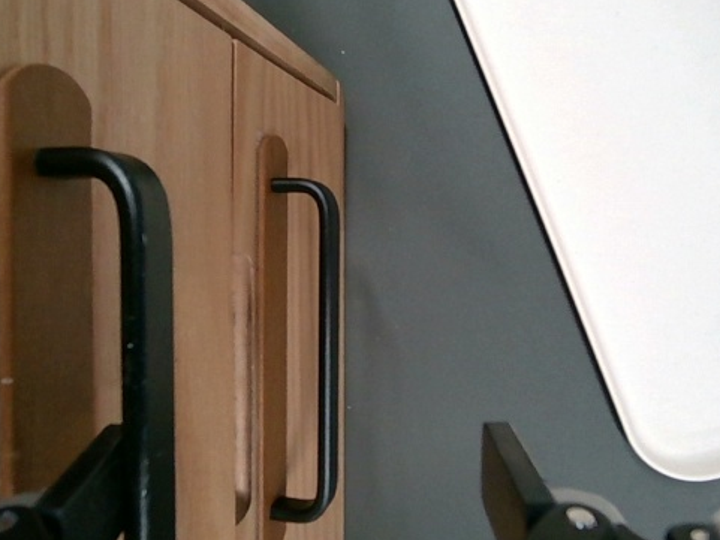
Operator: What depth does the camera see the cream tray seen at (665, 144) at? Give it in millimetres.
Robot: Estimated at 356 mm.
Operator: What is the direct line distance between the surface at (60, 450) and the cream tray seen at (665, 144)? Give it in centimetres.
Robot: Best guess: 35.9 cm.
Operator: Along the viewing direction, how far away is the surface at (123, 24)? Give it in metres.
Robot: Somewhere near 0.178 m.
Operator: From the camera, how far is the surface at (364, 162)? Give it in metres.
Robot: I'd say 0.408 m.
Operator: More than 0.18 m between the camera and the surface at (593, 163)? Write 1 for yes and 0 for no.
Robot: 1
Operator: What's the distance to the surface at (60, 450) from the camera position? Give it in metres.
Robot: The depth is 0.154 m.
